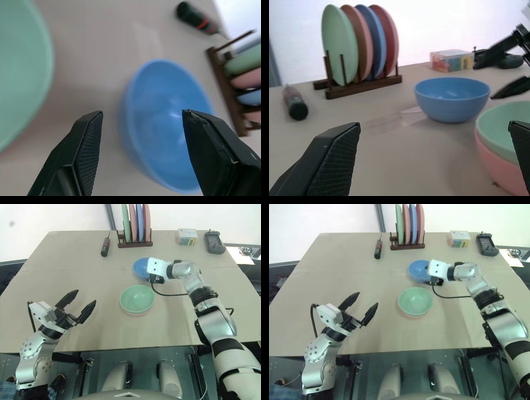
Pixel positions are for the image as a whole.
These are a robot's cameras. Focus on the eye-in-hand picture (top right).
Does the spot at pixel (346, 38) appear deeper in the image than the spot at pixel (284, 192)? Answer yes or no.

yes

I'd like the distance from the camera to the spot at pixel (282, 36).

78.0 centimetres

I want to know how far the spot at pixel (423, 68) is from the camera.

80.9 centimetres

